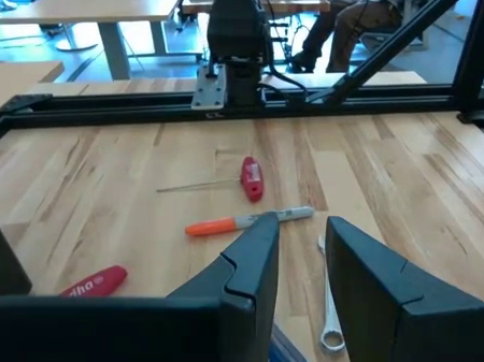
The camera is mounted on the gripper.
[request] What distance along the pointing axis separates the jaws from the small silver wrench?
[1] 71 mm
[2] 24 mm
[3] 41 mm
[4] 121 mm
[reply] 4
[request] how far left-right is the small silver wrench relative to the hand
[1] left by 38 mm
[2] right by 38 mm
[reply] 2
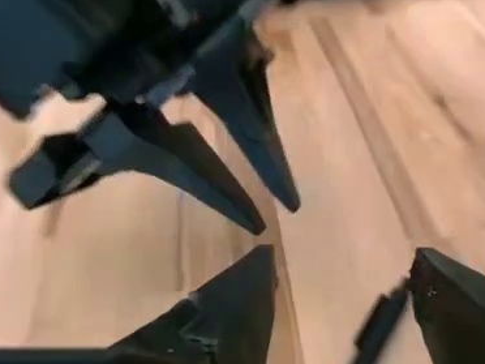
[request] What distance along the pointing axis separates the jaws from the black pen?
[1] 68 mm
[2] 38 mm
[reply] 1
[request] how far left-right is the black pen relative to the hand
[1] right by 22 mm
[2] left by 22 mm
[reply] 1
